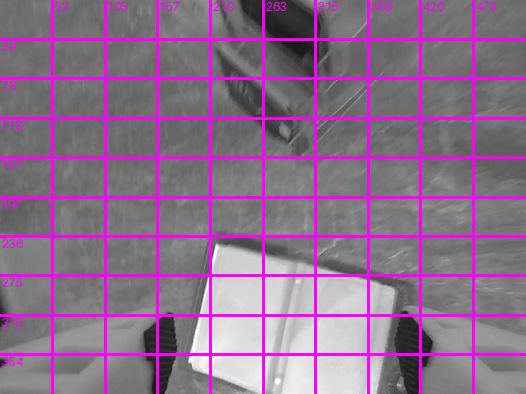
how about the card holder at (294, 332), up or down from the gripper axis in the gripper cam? Down.
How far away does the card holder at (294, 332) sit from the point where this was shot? About 243 millimeters.
